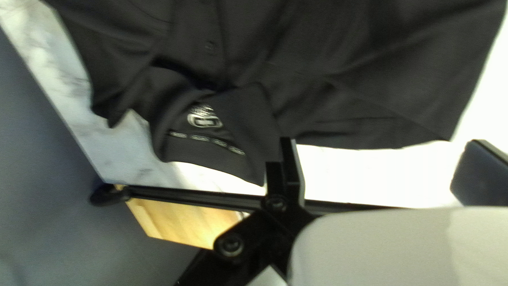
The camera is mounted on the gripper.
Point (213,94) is 16 millimeters above the table.
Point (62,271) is 145 millimeters above the table.
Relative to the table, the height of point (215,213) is 0 millimeters.
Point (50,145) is 32 millimeters above the table.
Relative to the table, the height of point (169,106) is 22 millimeters.
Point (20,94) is 22 millimeters above the table.
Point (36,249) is 149 millimeters above the table.
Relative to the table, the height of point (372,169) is 0 millimeters.
